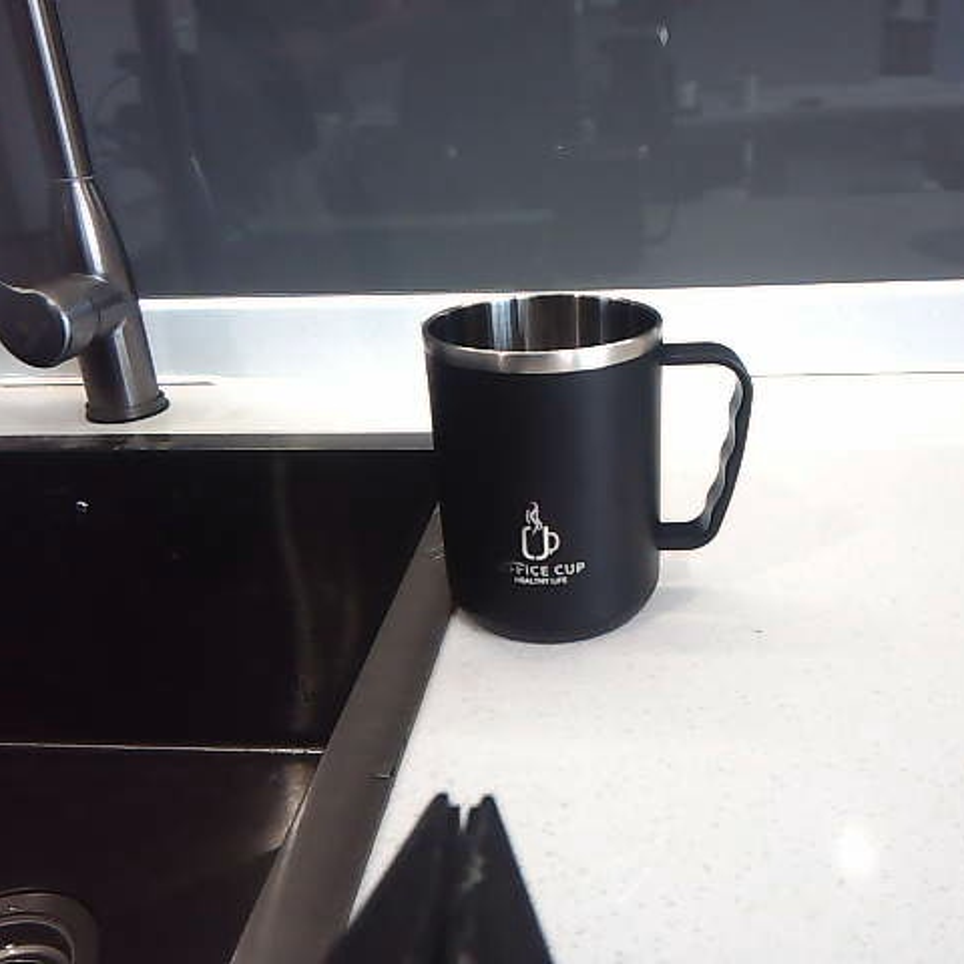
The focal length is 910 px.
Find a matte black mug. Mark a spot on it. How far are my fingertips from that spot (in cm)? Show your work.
Where the fingertips would meet: pixel (468, 834), depth ≈ 9.6 cm
Matte black mug: pixel (551, 468), depth ≈ 29.8 cm
Ahead = object depth - fingertip depth = 29.8 - 9.6 = 20.2 cm
Right of the fingertips ≈ 0.8 cm
Down from the fingertips ≈ -4.1 cm
Straight-line distance = √(ahead² + right² + down²) = √(20.2² + 0.8² + (-4.1)²) = 20.6 cm
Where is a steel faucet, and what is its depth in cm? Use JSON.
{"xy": [79, 242], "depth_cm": 53.3}
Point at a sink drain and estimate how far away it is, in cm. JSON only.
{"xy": [1, 932], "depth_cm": 46.3}
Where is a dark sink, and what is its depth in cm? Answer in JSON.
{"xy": [121, 601], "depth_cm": 54.4}
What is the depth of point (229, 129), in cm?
58.3
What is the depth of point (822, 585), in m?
0.361
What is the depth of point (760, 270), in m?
0.595
